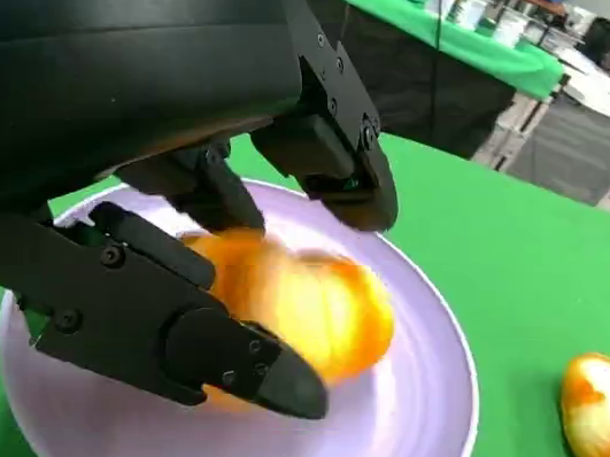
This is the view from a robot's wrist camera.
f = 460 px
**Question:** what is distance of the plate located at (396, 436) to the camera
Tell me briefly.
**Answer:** It's about 187mm away.

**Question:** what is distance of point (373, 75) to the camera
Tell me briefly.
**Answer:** It's 880mm away.

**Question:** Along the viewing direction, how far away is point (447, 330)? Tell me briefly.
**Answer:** Close to 223mm.

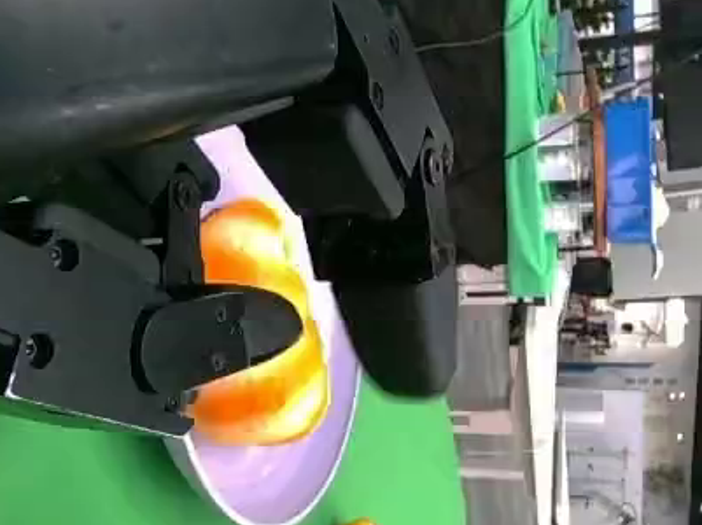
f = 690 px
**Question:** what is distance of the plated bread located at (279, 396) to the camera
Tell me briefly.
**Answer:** It's about 258mm away.

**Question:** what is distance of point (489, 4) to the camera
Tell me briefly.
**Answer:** It's 935mm away.

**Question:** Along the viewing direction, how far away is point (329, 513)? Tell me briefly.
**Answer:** Close to 411mm.

